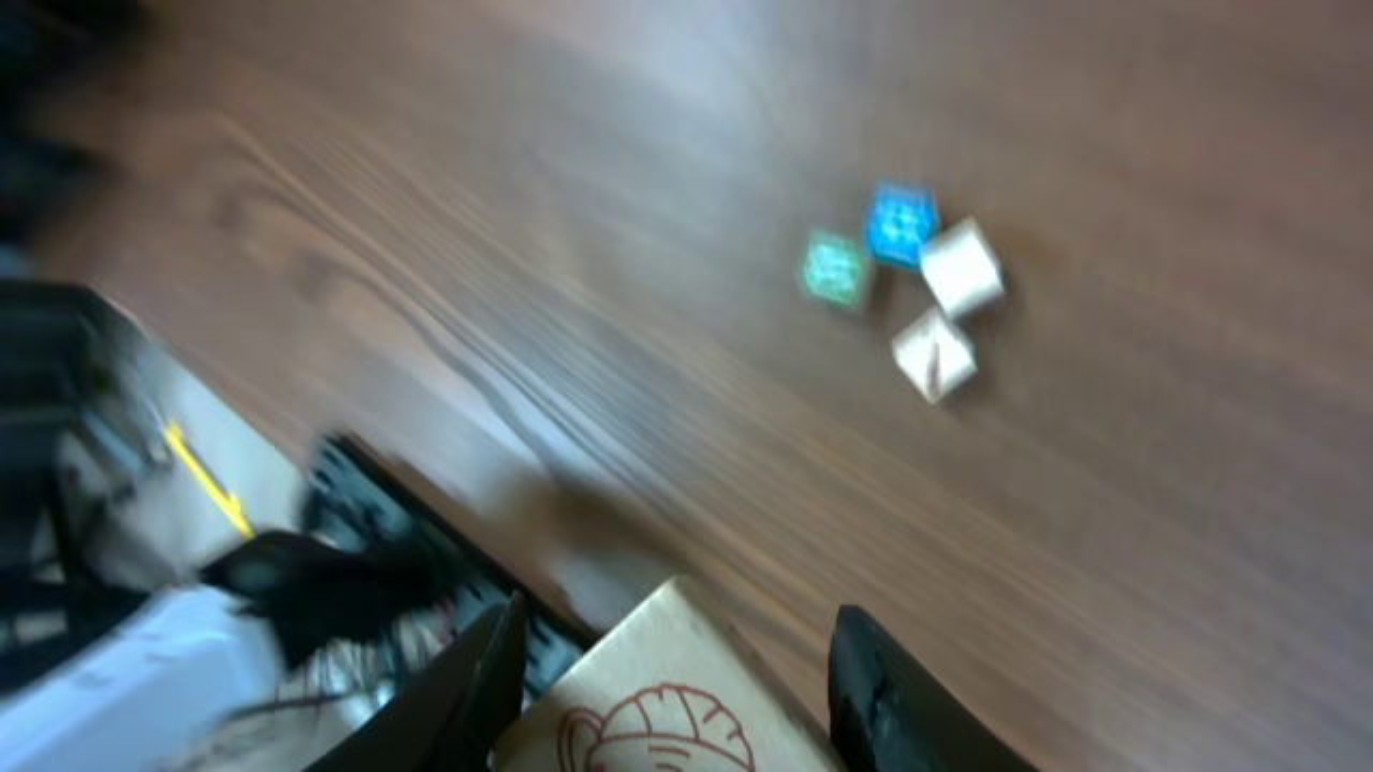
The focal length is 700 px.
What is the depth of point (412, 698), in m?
0.07
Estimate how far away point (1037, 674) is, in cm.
36.9
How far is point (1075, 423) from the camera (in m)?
0.35
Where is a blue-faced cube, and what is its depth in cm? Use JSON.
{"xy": [904, 221], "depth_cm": 35.5}
